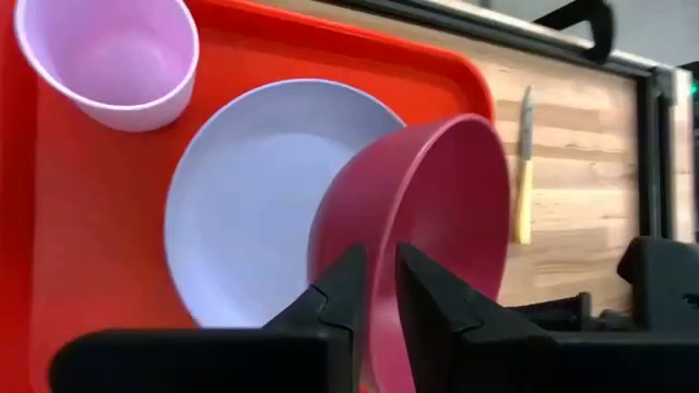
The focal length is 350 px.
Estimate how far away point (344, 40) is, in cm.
34.7
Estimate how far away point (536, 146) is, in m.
0.49
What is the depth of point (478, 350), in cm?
5.1
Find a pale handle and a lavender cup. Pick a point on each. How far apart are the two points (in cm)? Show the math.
Pale handle: pixel (524, 180), depth ~ 46.4 cm
Lavender cup: pixel (107, 57), depth ~ 26.1 cm
Offset in the image plane ~ 41.8 cm
Depth offset = 46.4 - 26.1 = 20.3 cm
Straight-line distance = sqrt(offset in the image plane**2 + depth offset**2) = sqrt(41.8**2 + 20.3**2) = 46.5 cm
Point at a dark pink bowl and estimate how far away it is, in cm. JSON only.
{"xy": [442, 218], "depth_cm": 20.7}
